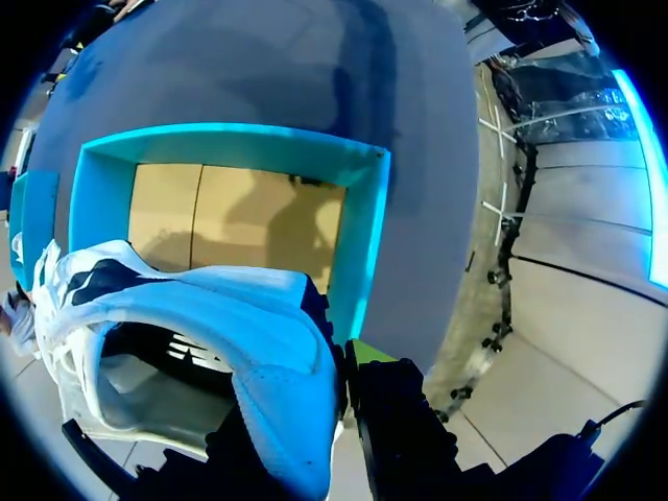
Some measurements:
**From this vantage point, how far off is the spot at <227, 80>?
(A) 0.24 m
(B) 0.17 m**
A

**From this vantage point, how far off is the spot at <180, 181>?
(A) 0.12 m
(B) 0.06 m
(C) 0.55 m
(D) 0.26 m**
D

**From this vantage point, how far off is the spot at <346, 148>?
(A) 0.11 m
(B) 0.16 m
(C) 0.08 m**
B

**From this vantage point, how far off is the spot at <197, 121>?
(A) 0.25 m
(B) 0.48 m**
A

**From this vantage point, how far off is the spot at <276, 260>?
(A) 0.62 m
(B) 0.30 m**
B

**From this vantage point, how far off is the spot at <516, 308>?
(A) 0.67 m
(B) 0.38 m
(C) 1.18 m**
C

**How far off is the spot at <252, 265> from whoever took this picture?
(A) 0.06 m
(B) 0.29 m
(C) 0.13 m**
B

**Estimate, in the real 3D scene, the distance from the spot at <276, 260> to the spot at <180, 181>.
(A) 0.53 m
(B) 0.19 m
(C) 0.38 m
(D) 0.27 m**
B

